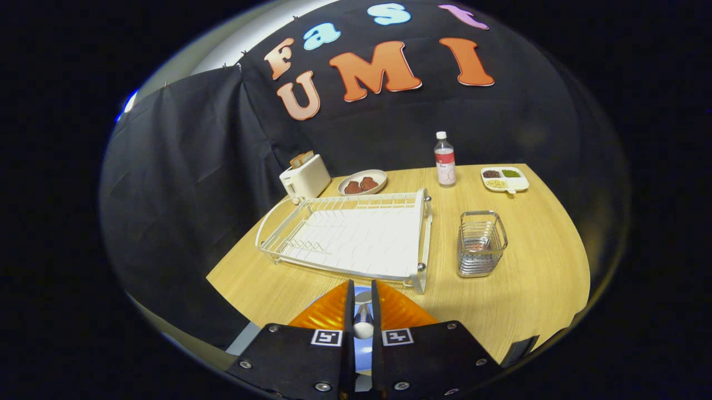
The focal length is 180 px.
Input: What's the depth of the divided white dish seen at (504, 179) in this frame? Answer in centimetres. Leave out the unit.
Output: 41.2
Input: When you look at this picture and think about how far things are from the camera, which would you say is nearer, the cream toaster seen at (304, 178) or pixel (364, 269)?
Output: pixel (364, 269)
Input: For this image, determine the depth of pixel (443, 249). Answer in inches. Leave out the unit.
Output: 12.7
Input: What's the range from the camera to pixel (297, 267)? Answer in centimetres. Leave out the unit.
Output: 39.0
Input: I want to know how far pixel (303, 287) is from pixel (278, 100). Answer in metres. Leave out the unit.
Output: 1.006
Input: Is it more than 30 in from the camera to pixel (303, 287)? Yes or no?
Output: No
